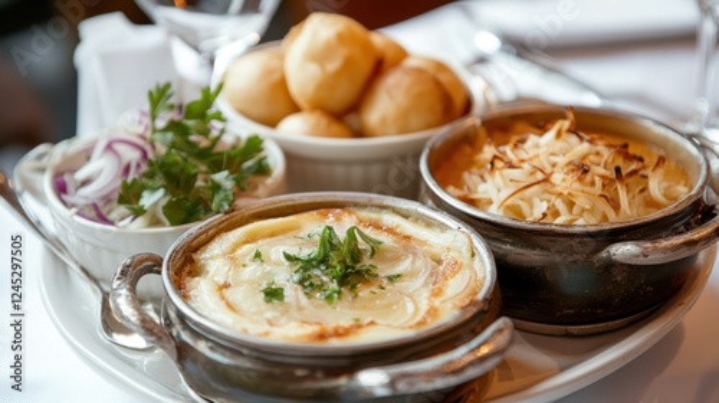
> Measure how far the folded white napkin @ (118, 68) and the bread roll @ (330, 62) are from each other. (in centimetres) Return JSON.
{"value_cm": 13.7}
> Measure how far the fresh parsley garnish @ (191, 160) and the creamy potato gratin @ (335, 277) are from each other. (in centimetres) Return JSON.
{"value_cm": 13.3}
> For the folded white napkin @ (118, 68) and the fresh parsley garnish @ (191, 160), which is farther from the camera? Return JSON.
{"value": "folded white napkin"}
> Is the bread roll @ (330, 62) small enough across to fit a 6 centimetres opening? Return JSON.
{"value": true}
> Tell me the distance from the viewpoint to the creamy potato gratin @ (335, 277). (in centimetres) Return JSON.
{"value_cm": 51.2}
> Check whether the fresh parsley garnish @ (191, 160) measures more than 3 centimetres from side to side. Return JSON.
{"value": true}
